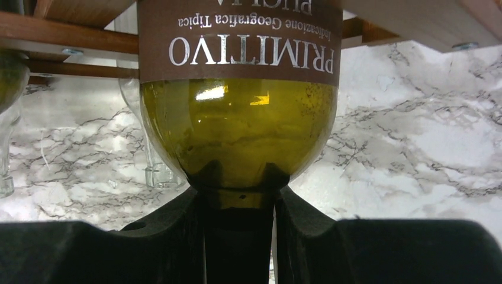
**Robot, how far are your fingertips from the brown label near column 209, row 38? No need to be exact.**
88 millimetres

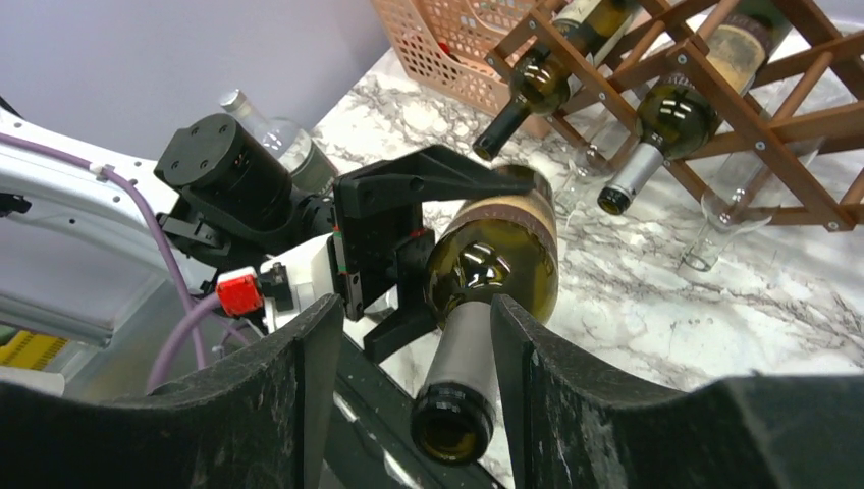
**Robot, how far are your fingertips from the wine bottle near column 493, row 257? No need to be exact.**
88 millimetres

